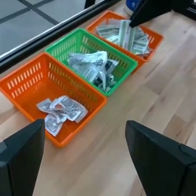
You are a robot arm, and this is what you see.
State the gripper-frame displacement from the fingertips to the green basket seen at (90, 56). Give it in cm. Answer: 2.7 cm to the right, 1.3 cm up and 28.1 cm forward, gripper frame.
